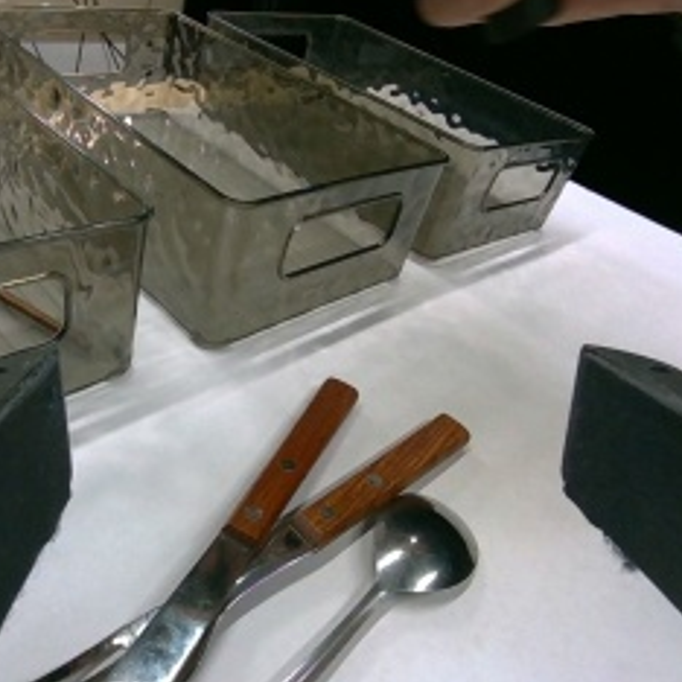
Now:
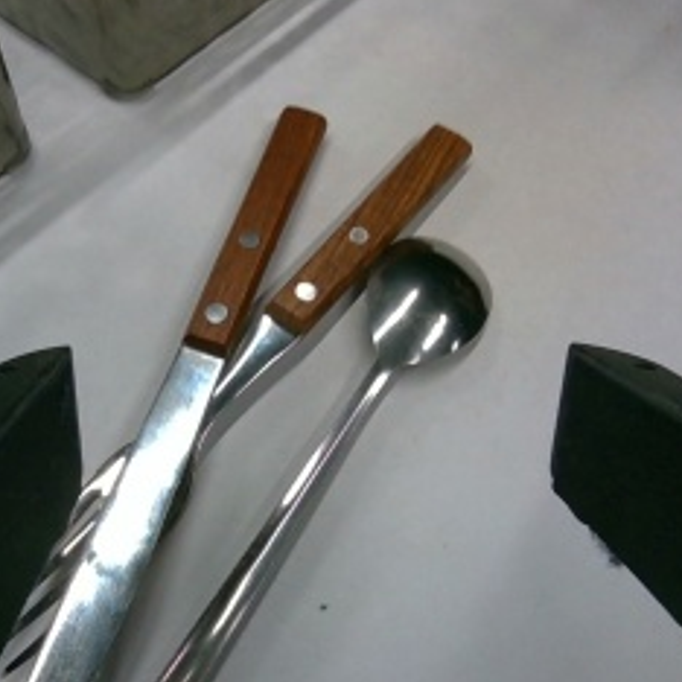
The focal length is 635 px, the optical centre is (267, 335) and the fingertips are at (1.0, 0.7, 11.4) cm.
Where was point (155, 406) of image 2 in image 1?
[189, 576]
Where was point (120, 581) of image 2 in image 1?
out of view
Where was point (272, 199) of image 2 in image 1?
[310, 440]
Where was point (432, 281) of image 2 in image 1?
[430, 529]
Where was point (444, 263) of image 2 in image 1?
[440, 520]
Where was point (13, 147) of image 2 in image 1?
[117, 362]
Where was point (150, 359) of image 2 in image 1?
[190, 542]
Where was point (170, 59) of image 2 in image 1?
[247, 328]
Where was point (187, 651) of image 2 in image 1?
out of view
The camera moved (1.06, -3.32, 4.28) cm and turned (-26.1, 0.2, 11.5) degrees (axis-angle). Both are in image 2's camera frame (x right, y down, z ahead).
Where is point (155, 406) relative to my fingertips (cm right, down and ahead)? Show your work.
In image 1: (189, 576)
Lens distortion: small
Without the rotation = (189, 576) rotated by (26.1, -0.2, -11.5) degrees = (210, 288)
Disparity in y = 288 − 406 = -118 px
Pixels from centre = 288 − 335 = -47 px
Depth = (focal length × move down − pixels from centre × move ahead) / disparity = (635 × (-3.32) − (-47) × 4.28) / (-118) = (-2108.2 − (-201.16)) / (-118) = -1907.04 / (-118) = 16.2 cm
Right of the camera = (x − centre x) × depth / focal length = (155 − 267) × 16.2 / 635 = -2.9 cm
Down from the camera = (y − centre y) × depth / focal length = (406 − 335) × 16.2 / 635 = 1.8 cm
Offset = (right, down, depth) − fingertips = (-2.9, 1.8, 16.2) − (1.0, 0.7, 11.4) = (-3.9, 1.1, 4.8) cm
Between the fingers? no
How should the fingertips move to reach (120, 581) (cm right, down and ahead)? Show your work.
In image 1: out of view, so can't triangulate
Estimated depth ≈ 14.6 cm
Right of the camera = (x − centre x) × depth / focal length = (120 − 267) × 14.6 / 635 = -3.4 cm
Down from the camera = (y − centre y) × depth / focal length = (581 − 335) × 14.6 / 635 = 5.7 cm
Offset = (right, down, depth) − fingertips = (-3.4, 5.7, 14.6) − (1.0, 0.7, 11.4) = (-4.4, 5.0, 3.2) cm
Between the fingers? no
